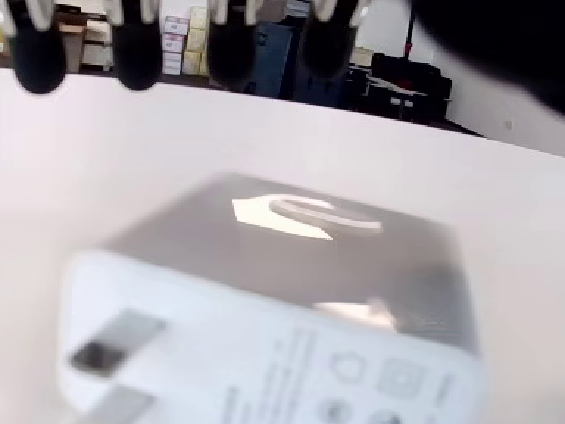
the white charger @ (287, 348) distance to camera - 74 mm.
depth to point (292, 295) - 76 mm.
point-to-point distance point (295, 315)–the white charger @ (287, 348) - 4 mm.
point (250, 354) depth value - 75 mm.
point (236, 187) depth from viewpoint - 121 mm.
